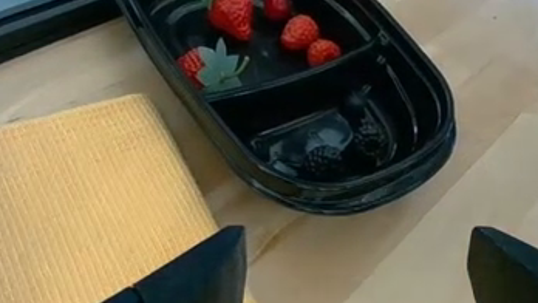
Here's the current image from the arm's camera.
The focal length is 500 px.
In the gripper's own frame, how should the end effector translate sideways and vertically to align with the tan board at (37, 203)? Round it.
13 cm to the left, 4 cm down.
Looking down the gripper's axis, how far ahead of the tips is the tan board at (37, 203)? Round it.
11 cm.
